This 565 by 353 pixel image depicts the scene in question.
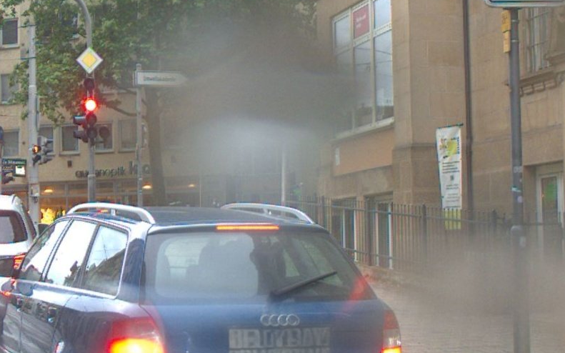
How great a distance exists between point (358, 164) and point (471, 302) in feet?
19.8

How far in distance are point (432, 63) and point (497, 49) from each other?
105cm

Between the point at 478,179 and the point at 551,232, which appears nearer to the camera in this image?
the point at 551,232

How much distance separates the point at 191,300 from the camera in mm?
5460

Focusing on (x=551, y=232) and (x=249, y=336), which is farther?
(x=551, y=232)

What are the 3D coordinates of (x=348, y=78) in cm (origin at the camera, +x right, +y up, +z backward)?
(120, 171, -2158)

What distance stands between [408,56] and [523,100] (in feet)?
6.93

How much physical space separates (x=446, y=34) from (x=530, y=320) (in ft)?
21.1

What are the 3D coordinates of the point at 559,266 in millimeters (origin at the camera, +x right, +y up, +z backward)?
(3953, -1226, -17114)

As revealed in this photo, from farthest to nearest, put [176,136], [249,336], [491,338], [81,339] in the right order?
[176,136]
[491,338]
[81,339]
[249,336]

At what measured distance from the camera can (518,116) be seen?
677 inches

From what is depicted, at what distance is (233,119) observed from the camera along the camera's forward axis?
58.2 metres

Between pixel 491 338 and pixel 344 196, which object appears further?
pixel 344 196

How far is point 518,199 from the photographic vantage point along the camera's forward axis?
17.3 m

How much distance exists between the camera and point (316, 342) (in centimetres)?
551

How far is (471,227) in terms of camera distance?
18.4m

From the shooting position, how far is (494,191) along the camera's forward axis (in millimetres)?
17940

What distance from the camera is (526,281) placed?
1701 cm

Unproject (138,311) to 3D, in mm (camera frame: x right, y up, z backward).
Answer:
(-669, -603, -5339)

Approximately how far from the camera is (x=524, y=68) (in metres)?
17.2

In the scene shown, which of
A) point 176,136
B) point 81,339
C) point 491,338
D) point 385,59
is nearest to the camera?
point 81,339

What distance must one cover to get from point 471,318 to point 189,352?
8.65 meters

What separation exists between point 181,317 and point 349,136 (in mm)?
15615
